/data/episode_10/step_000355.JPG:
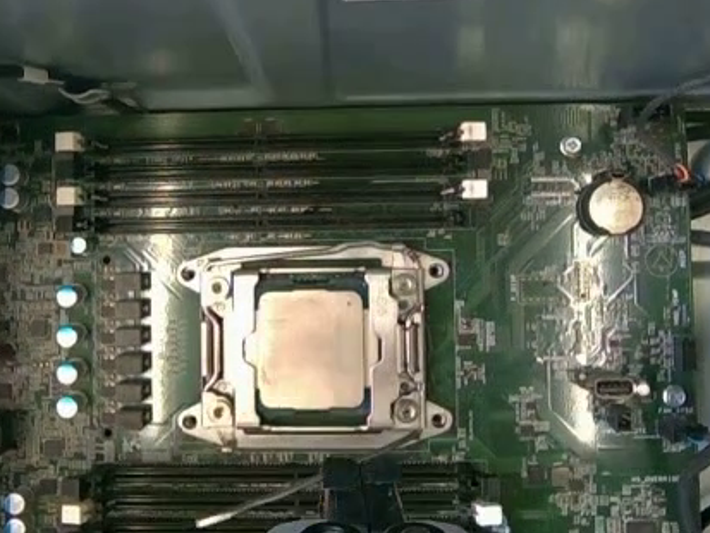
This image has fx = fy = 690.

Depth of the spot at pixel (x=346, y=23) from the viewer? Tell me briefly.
Maybe 173 mm.

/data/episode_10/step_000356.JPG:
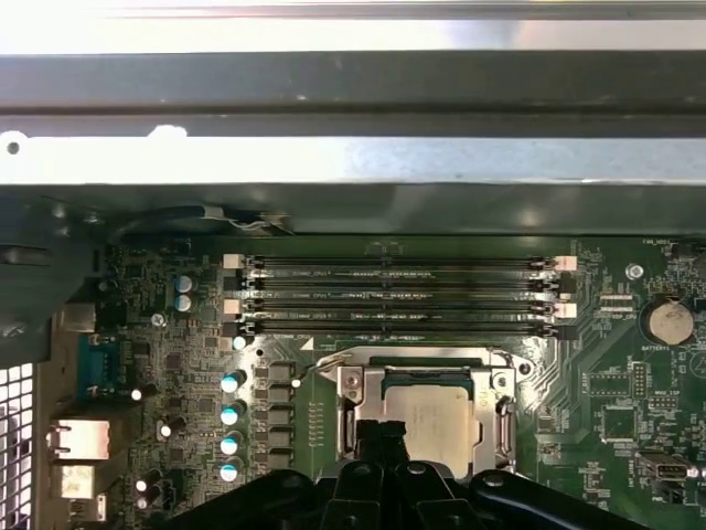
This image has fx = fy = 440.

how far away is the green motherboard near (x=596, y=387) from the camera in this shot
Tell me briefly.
206 mm.

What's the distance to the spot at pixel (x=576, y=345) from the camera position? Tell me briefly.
207 mm from the camera.

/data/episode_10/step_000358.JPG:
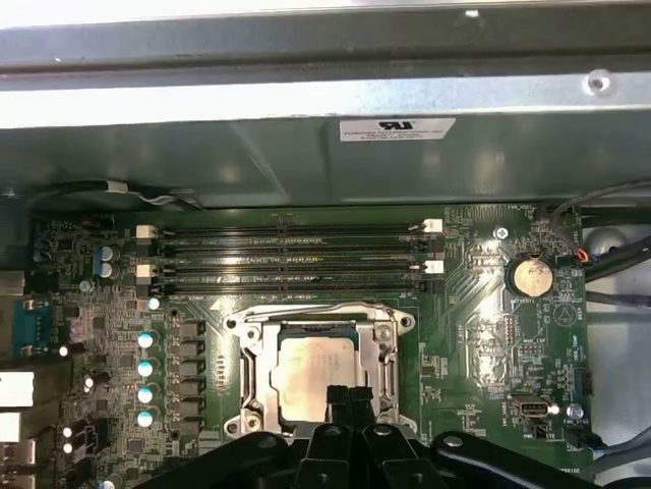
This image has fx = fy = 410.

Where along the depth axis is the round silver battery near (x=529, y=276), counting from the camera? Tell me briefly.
About 209 mm from the camera.

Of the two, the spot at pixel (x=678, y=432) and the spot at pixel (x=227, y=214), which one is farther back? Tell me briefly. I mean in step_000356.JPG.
The spot at pixel (x=678, y=432).

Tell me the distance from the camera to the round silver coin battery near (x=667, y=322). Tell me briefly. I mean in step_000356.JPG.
Roughly 200 mm.

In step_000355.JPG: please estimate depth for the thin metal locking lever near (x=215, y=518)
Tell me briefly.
256 mm, roughly.

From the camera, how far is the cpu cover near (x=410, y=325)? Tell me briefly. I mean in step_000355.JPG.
Roughly 254 mm from the viewpoint.

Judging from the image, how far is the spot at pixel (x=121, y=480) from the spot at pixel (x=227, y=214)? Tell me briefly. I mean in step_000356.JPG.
139 mm

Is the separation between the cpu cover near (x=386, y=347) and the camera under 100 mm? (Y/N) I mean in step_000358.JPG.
N.

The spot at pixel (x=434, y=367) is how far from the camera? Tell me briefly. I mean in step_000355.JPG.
The spot at pixel (x=434, y=367) sits about 261 mm away.

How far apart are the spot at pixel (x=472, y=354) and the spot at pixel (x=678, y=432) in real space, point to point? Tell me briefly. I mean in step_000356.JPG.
Around 105 mm, point to point.

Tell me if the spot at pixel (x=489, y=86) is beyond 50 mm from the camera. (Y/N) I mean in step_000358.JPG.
Y.

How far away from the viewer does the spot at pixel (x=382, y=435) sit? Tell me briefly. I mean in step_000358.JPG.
113 mm.

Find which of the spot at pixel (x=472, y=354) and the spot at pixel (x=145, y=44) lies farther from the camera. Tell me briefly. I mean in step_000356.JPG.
The spot at pixel (x=472, y=354), by depth.

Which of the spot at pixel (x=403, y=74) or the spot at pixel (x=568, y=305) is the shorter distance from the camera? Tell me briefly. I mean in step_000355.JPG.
The spot at pixel (x=403, y=74), by the look of it.

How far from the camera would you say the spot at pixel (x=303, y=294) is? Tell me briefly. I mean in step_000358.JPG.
About 218 mm.

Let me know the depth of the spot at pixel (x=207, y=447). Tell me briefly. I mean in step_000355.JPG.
Somewhere near 259 mm.

